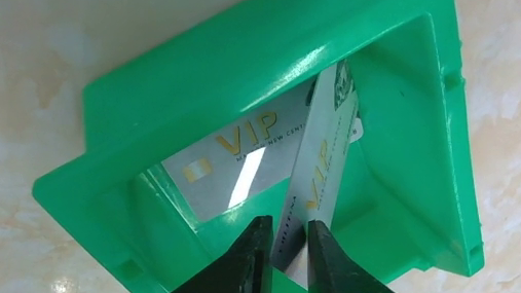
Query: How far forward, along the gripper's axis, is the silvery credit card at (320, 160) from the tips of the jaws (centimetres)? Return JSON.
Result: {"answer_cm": 2.0}
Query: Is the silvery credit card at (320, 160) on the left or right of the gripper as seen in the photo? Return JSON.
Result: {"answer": "right"}
